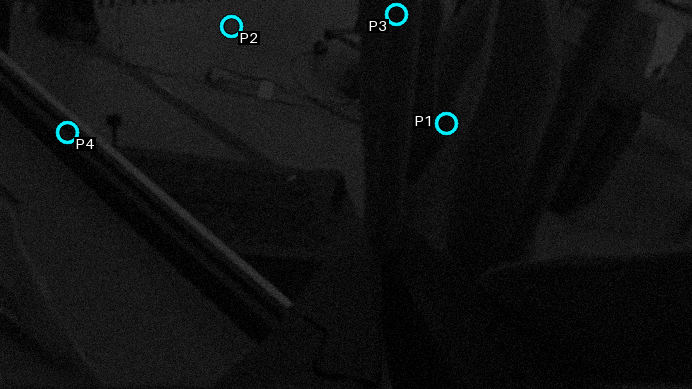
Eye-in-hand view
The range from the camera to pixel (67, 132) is 19.2 inches.
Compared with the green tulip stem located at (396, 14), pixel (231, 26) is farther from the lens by 129.8 inches.
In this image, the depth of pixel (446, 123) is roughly 4.8 inches.
